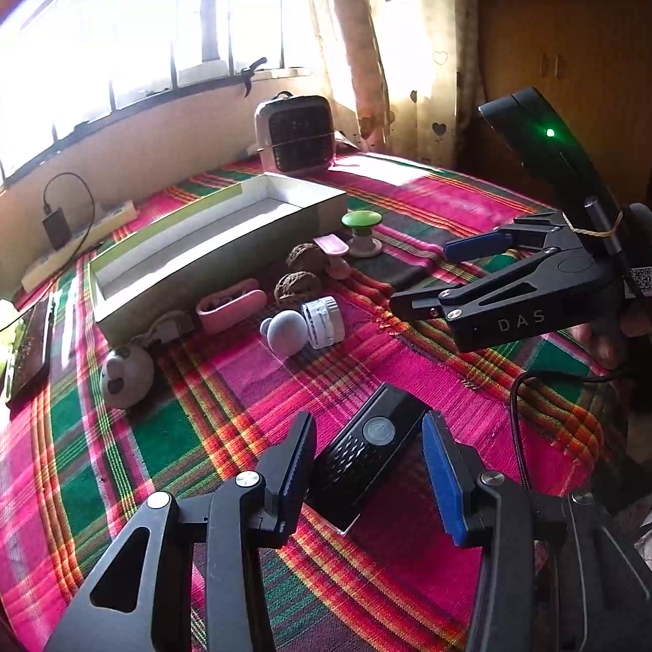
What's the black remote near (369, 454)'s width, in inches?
1.0 inches or so.
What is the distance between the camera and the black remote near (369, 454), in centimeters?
The black remote near (369, 454) sits about 11.4 centimeters away.
